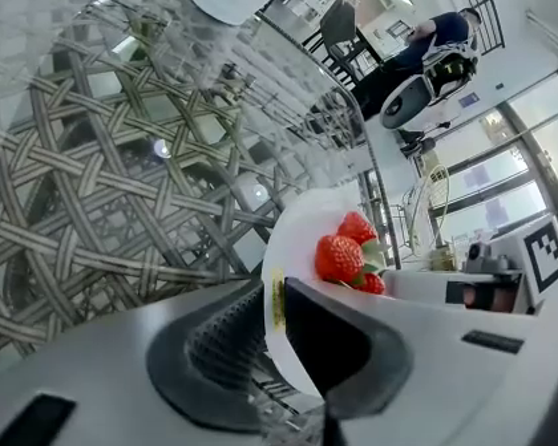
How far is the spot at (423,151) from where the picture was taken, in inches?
144.3 in.
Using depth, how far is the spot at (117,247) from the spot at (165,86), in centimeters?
11.4 cm.
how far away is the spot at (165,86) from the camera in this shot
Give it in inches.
4.4 in.
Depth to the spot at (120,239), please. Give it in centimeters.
8.4 cm.
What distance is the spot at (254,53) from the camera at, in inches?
7.4 in.
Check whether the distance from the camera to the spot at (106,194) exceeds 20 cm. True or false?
False.
